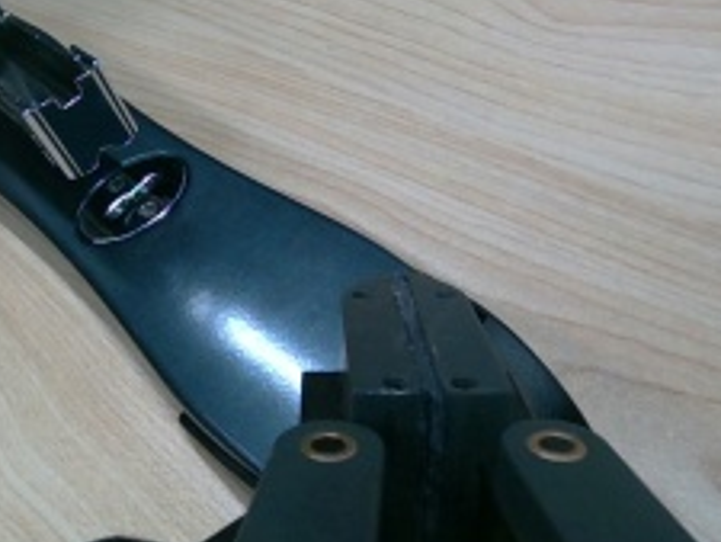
- the camera and the metal staple magazine seen at x=4, y=56 less than 8 centimeters apart?
- No
- From this vantage point, how far off is point x=703, y=139? Reply in plain English.
- Looks like 15.1 centimeters.
- Farther one, point x=203, y=341 or point x=306, y=142? Reply in plain English.
- My answer is point x=306, y=142.
- What's the z-distance of point x=523, y=17 from the camera? Reply in plain English.
- It's 19.2 centimeters away.
